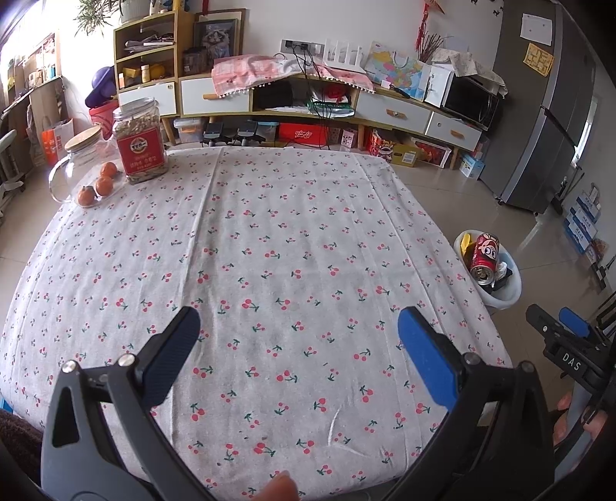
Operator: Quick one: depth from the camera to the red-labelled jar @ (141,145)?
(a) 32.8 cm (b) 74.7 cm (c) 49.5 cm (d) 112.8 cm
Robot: a
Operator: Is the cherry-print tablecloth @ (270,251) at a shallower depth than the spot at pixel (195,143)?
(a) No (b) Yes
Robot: b
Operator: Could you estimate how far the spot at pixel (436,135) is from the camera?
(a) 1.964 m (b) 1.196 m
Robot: b
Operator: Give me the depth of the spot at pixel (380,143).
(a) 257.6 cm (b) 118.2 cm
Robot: b
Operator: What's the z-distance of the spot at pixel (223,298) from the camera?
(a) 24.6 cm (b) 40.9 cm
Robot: a
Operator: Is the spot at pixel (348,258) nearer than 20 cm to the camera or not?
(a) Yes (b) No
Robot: b
